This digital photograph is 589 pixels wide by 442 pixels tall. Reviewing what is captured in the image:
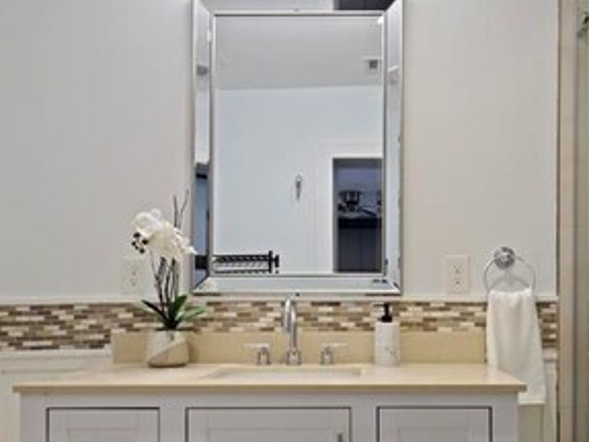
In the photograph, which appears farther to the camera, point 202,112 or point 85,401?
point 202,112

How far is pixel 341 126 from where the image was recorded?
7.50ft

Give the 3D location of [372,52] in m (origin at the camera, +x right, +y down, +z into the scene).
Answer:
(0.24, -0.50, 2.29)

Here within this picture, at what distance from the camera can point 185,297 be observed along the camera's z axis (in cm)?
223

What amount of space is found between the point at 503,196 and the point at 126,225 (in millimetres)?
1152

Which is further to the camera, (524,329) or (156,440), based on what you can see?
(524,329)

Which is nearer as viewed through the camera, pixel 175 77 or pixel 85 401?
pixel 85 401

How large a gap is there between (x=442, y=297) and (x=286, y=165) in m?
0.62

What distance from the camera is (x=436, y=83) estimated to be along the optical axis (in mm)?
2280

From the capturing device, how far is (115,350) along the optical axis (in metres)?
2.28

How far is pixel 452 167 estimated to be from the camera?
225 cm

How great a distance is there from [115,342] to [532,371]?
124cm

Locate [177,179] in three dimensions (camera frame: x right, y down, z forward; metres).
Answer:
(-0.35, -0.12, 2.35)

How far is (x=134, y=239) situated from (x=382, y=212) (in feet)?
2.44

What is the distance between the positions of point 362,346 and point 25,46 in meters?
1.38

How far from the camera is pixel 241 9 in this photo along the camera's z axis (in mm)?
2355

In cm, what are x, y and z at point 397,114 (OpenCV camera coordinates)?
(31, -32, 227)

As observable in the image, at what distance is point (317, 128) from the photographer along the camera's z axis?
7.51ft

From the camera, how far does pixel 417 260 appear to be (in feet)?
7.36

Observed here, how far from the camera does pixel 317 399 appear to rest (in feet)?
5.59

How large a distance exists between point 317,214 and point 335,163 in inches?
6.5
